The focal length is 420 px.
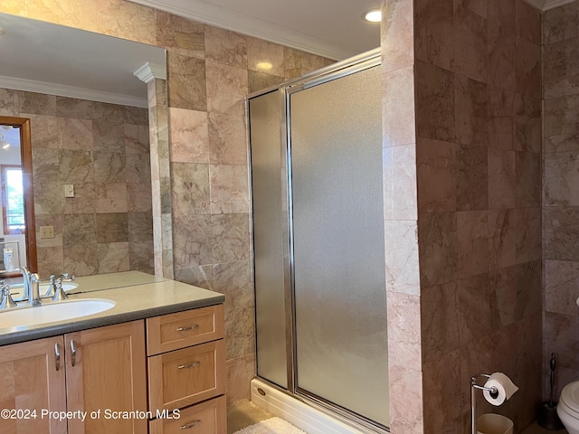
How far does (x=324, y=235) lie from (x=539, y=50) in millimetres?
1567

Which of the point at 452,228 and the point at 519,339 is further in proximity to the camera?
the point at 519,339

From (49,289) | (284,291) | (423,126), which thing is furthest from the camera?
(284,291)

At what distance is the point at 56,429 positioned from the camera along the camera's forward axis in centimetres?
151

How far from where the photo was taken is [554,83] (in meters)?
2.29

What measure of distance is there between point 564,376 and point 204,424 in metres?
1.95

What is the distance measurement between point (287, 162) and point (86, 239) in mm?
1116

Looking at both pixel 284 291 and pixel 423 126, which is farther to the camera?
pixel 284 291

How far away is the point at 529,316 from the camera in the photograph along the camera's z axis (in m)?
2.26

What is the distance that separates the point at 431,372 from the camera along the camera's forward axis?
5.35 feet

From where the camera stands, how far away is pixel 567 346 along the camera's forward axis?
7.51 feet

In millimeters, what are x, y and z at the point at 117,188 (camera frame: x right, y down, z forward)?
(-878, -145, 2148)

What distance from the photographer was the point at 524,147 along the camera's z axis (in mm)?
2193

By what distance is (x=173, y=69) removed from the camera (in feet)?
7.62

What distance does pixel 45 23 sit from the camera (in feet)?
6.25

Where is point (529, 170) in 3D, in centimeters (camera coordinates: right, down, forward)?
(128, -25, 224)

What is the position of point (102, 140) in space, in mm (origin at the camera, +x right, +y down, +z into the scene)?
(-931, -381, 2102)

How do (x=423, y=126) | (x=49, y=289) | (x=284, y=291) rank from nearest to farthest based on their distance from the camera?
(x=423, y=126)
(x=49, y=289)
(x=284, y=291)

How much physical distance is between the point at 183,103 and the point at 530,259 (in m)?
2.08

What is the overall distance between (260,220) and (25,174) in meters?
1.26

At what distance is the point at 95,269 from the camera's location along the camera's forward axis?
2.08 metres

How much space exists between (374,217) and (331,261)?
1.19 ft

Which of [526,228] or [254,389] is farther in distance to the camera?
[254,389]
